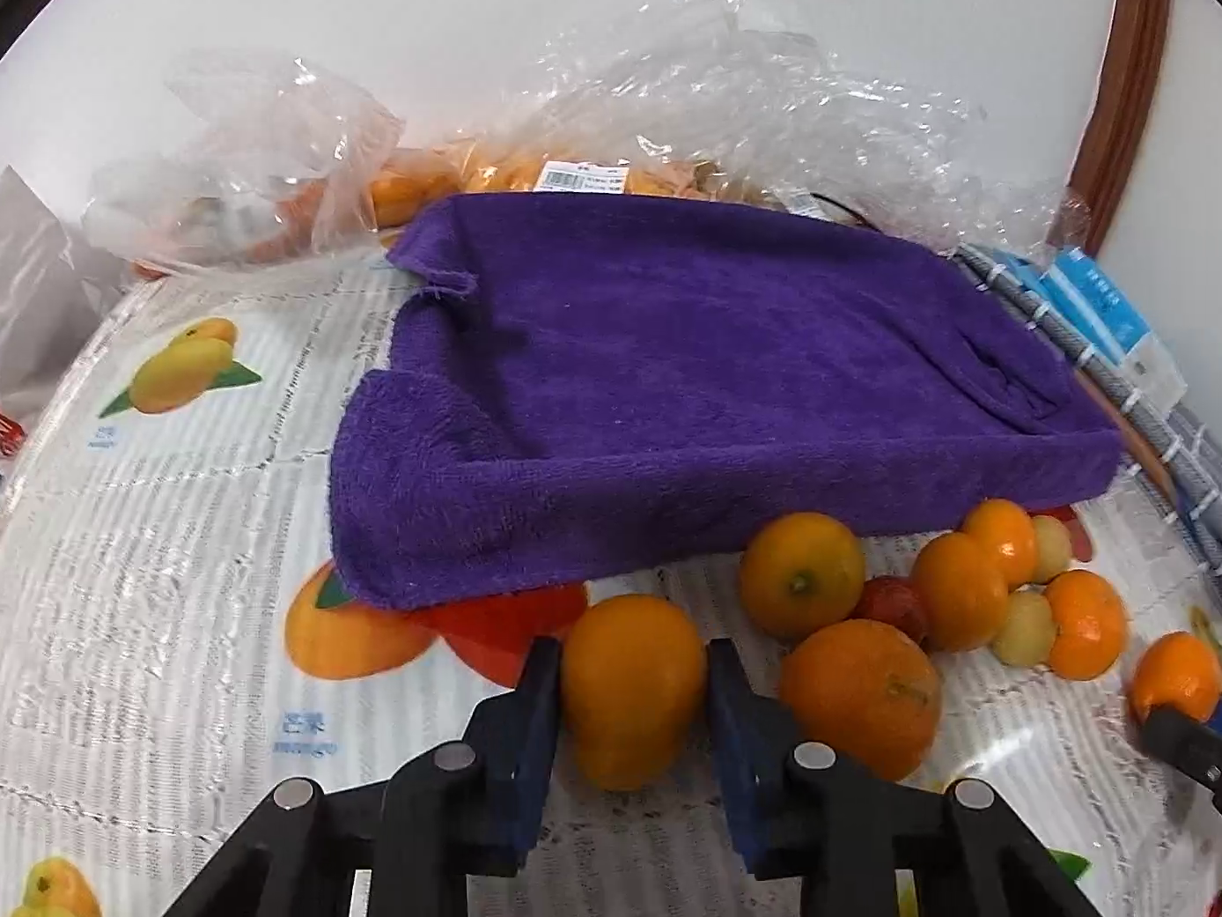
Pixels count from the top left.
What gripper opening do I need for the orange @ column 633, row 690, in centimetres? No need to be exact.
Somewhere near 3 centimetres.
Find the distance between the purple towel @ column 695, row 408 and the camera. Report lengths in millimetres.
Roughly 191 millimetres.
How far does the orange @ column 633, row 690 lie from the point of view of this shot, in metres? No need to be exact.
Somewhere near 0.10 metres.
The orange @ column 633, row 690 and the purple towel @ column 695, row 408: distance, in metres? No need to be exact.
Looks like 0.12 metres.
